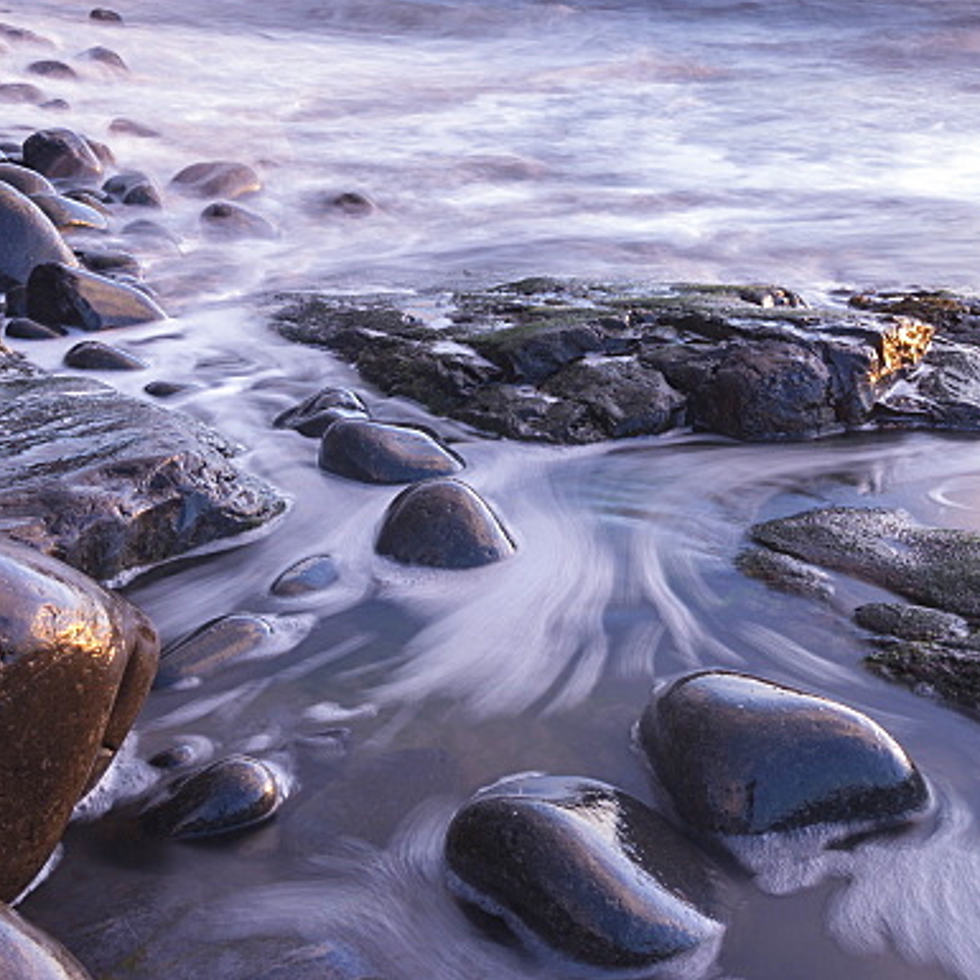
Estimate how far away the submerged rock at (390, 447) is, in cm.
298.0
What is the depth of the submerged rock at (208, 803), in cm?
182.7
